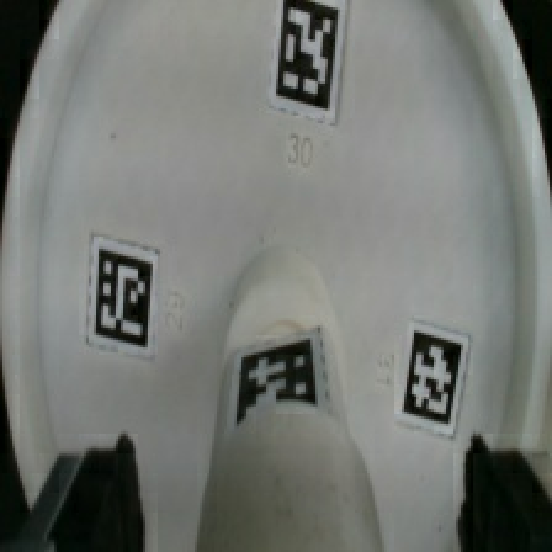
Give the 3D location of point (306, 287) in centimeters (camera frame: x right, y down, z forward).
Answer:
(1.0, 0.3, 13.9)

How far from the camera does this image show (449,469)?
16.7cm

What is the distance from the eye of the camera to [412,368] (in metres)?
0.16

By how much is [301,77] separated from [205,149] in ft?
0.13

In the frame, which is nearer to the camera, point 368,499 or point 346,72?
point 368,499

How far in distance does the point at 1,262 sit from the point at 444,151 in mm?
164

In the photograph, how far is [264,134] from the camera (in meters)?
0.15

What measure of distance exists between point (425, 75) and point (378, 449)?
0.09m

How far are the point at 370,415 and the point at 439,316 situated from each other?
0.04 m

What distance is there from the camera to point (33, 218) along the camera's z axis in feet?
0.47

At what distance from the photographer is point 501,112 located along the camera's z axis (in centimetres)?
14.0

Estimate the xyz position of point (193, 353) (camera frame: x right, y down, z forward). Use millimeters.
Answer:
(-35, 19, 158)

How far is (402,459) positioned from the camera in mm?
166

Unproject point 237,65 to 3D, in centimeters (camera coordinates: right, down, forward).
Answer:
(-1.6, -4.3, 14.5)

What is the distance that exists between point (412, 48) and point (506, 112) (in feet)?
0.12

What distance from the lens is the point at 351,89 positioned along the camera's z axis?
0.15m

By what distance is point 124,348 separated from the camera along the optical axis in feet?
0.52

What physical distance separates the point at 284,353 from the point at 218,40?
0.07 m

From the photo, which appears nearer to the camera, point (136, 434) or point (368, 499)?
point (368, 499)

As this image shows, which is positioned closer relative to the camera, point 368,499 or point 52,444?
point 368,499

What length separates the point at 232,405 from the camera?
100 mm
